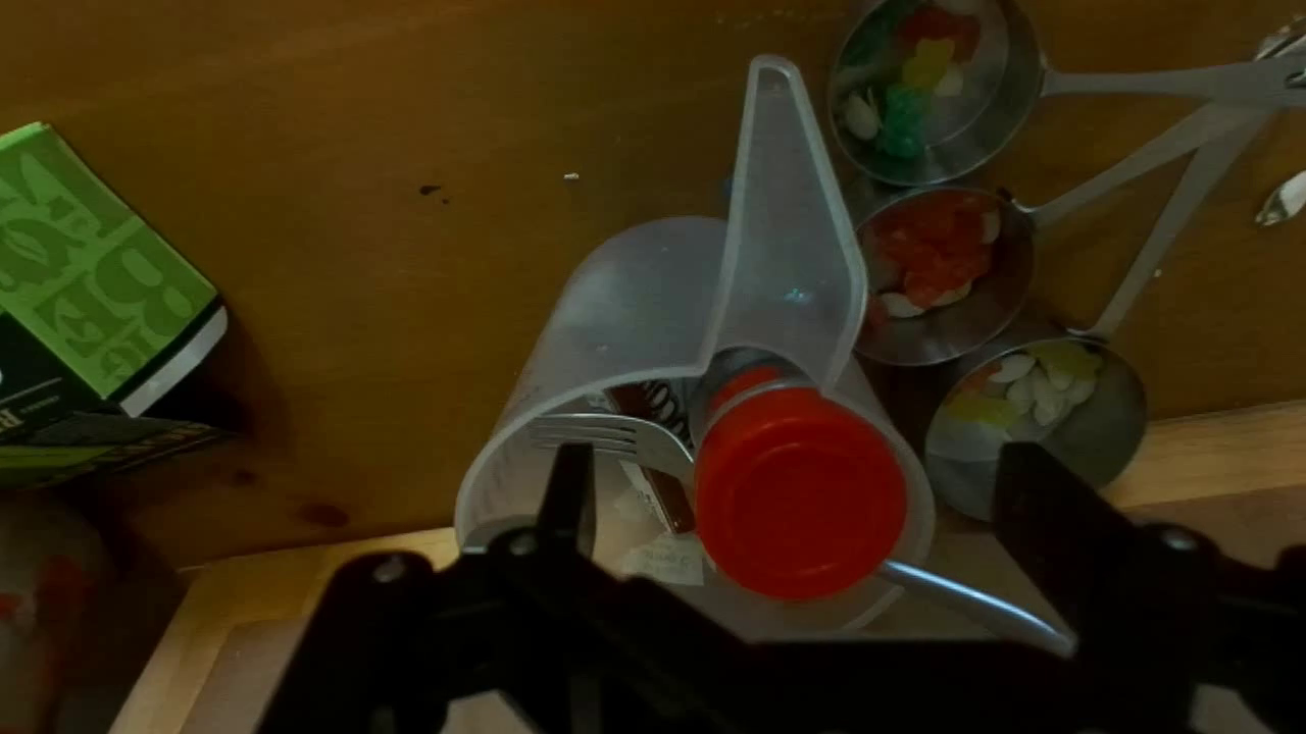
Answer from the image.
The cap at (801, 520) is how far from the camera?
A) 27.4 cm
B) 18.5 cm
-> B
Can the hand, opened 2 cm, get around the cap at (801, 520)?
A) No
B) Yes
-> A
